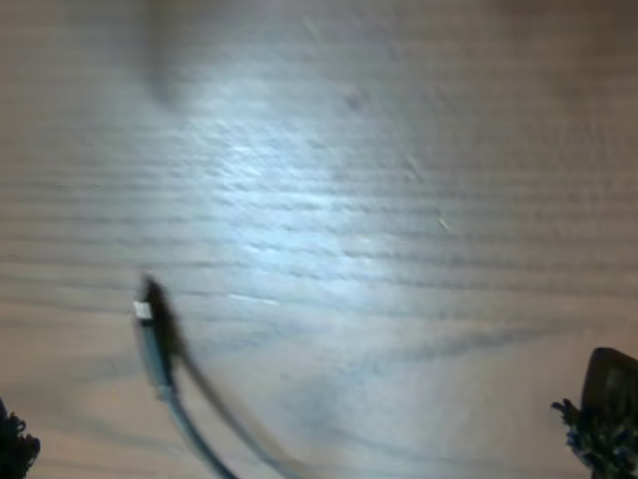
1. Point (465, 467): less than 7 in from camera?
nope
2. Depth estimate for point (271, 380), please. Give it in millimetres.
Looks like 196 mm.
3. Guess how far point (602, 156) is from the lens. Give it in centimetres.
Somewhere near 14.7 cm.
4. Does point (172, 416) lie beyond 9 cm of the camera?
yep
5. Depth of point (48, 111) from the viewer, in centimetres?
Approximately 13.8 cm.
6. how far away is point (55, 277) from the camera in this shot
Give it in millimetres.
It's 170 mm away.
